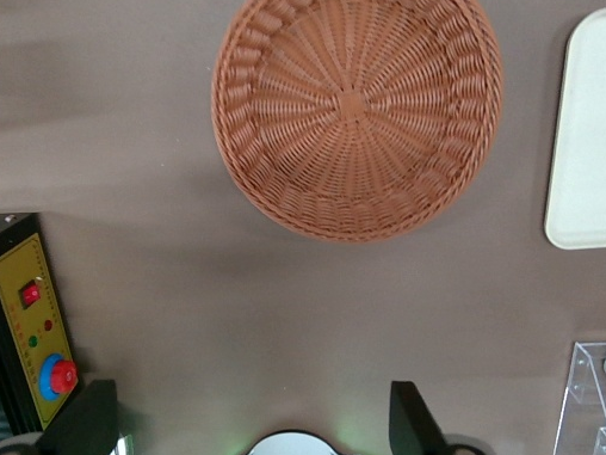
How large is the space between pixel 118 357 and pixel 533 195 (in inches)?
23.38

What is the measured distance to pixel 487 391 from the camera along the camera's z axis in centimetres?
66.2

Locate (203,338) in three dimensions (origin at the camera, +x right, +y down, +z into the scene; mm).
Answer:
(-139, 155, 638)

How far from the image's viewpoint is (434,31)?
48.4 centimetres

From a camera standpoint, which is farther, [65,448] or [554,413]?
[554,413]

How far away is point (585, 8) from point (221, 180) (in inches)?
16.99

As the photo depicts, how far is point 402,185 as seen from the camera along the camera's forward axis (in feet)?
1.771

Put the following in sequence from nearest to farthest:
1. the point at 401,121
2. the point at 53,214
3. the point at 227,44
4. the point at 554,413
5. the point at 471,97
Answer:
the point at 227,44
the point at 471,97
the point at 401,121
the point at 53,214
the point at 554,413

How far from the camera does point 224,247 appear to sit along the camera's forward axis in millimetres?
590

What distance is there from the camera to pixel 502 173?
551 mm

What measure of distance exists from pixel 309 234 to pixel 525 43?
0.308m

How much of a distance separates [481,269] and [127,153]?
0.463m

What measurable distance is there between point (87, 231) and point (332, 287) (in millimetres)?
323

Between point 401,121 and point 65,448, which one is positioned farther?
point 401,121

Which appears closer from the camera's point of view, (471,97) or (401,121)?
(471,97)

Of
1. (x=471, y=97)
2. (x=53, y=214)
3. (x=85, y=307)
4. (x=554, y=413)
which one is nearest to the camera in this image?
(x=471, y=97)

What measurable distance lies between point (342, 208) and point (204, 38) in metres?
0.242

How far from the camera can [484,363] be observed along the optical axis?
0.646m

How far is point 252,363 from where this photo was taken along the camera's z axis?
65.3 centimetres

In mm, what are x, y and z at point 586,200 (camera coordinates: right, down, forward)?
(339, -33, 559)

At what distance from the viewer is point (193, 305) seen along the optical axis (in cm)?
62.0

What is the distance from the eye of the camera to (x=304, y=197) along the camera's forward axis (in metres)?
0.542

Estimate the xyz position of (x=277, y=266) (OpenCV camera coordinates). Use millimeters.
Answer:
(-33, 51, 599)
